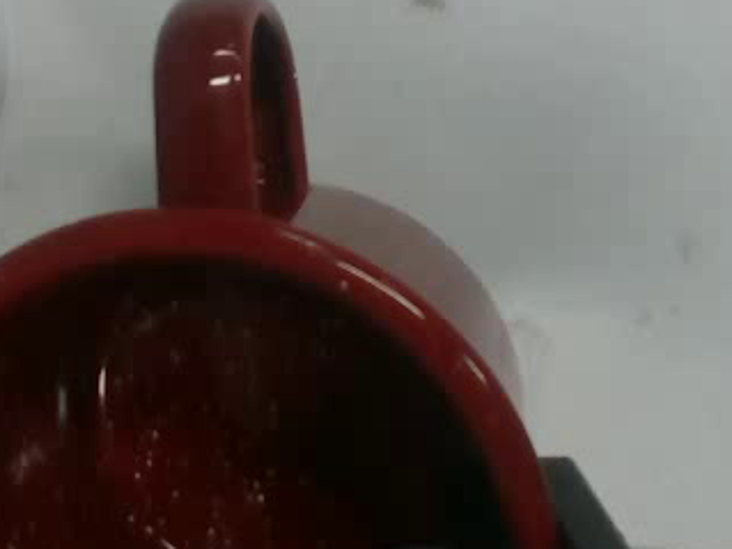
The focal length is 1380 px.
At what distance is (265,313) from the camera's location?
0.710ft

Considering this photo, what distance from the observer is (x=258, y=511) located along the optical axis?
0.745ft

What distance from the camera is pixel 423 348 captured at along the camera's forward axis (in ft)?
0.51

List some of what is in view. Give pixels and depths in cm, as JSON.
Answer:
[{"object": "red mug", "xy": [191, 469], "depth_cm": 22.6}]

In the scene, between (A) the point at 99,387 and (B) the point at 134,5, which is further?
(B) the point at 134,5

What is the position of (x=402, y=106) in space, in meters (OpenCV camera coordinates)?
(0.007, -0.033, 0.270)

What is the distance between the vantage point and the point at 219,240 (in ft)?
0.52

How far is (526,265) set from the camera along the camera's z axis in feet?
0.88

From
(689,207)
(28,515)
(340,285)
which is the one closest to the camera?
(340,285)

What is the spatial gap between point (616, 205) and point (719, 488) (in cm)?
5.6

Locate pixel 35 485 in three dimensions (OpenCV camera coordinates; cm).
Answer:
(-5.0, 3.2, 20.7)

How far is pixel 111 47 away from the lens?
0.28 metres

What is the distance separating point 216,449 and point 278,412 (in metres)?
0.01

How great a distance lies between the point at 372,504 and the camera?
0.22 meters

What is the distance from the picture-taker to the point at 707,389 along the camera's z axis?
0.27 m

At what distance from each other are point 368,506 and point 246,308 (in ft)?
0.12

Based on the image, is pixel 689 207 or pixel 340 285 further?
pixel 689 207

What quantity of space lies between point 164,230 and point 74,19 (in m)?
0.14
